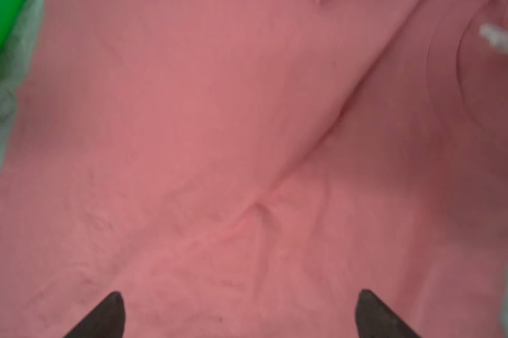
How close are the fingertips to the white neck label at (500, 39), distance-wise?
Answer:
0.252m.
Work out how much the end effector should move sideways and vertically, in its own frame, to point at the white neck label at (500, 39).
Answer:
Right: 0.194m; up: 0.072m.
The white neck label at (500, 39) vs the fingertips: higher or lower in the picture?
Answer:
Higher.
